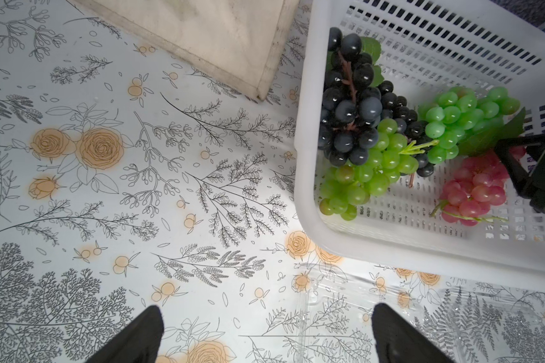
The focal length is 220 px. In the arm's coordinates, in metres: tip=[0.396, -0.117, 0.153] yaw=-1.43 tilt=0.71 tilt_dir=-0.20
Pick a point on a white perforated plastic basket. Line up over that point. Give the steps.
White perforated plastic basket: pixel (450, 43)
Going straight down, the gripper lands at: (228, 270)
Offset right in the image: about 0.241 m
Offset up in the image: about 0.237 m
Image right, in the arm's axes = (cos(yaw), sin(yaw)) = (cos(-1.43), sin(-1.43)) = (0.140, -0.990)
Image up, in the arm's axes = (-sin(yaw), cos(yaw)) = (0.990, 0.140)
Move = offset right * image right + offset up * image up = 0.241 * (0.140, -0.990) + 0.237 * (0.990, 0.140) = (0.268, -0.205) m
Target = tip + move = (0.396, -0.117) + (0.268, -0.205) = (0.664, -0.322) m
Distance to move = sqrt(0.268^2 + (-0.205)^2) = 0.337 m
Lined up already (within 0.02 m)? 0.337 >= 0.02, so no
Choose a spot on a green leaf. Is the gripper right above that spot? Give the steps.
Green leaf: pixel (480, 142)
Going straight down, the gripper lands at: (228, 270)
Offset right in the image: about 0.302 m
Offset up in the image: about 0.138 m
Image right, in the arm's axes = (cos(yaw), sin(yaw)) = (cos(-1.43), sin(-1.43)) = (0.140, -0.990)
Image up, in the arm's axes = (-sin(yaw), cos(yaw)) = (0.990, 0.140)
Move = offset right * image right + offset up * image up = 0.302 * (0.140, -0.990) + 0.138 * (0.990, 0.140) = (0.179, -0.280) m
Target = tip + move = (0.396, -0.117) + (0.179, -0.280) = (0.575, -0.397) m
Distance to move = sqrt(0.179^2 + (-0.280)^2) = 0.332 m
Lined up (within 0.02 m)? 0.332 >= 0.02, so no
